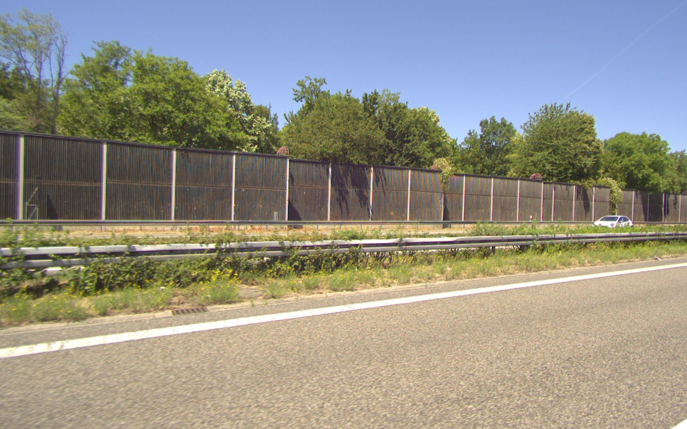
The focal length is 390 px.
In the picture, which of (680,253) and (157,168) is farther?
(157,168)

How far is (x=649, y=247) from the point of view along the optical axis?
14477 mm

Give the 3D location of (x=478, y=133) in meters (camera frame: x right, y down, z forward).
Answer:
(26.41, -15.30, 77.28)

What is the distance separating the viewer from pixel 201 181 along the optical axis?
2652 cm

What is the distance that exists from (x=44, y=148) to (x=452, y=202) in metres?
34.1

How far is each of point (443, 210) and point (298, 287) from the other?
34850 millimetres

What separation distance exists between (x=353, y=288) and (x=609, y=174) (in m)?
68.3

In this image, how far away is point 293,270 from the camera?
316 inches

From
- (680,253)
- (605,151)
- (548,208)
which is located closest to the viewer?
(680,253)

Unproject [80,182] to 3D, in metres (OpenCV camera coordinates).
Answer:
(-15.77, -1.82, 22.90)

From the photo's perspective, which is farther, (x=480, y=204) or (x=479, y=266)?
(x=480, y=204)

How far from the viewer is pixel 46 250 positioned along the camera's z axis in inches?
233

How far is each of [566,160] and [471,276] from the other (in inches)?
2063

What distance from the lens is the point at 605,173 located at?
2364 inches

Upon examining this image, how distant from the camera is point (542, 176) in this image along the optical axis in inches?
2098

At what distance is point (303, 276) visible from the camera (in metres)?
7.55

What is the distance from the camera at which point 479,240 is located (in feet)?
37.1

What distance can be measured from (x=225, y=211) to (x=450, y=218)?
20431 millimetres

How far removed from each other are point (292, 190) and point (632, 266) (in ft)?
77.5

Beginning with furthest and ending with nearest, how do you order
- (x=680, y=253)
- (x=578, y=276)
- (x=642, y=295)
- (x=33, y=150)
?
1. (x=33, y=150)
2. (x=680, y=253)
3. (x=578, y=276)
4. (x=642, y=295)

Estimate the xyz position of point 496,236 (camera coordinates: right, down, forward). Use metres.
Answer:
(4.52, 0.61, 11.69)

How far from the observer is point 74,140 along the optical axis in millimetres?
22660

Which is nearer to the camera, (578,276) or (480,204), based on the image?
(578,276)
